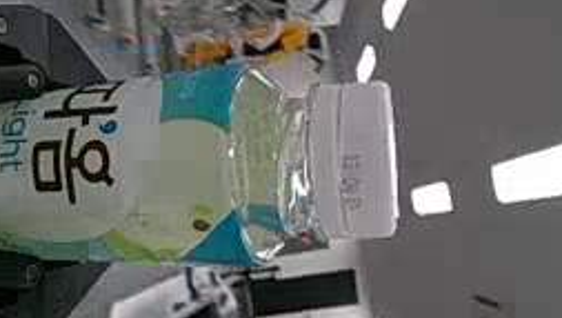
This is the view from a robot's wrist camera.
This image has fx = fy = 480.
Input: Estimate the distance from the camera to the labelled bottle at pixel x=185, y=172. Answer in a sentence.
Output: The distance from the camera to the labelled bottle at pixel x=185, y=172 is 0.4 feet.
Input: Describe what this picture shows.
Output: A clear plastic bottle with a white cap and a teal, white and green label with Korean writing lies sideways across the view between dark gripper parts, with a blurry, cluttered room behind it.
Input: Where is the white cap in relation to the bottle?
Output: The white cap is on the end of the bottle's neck.
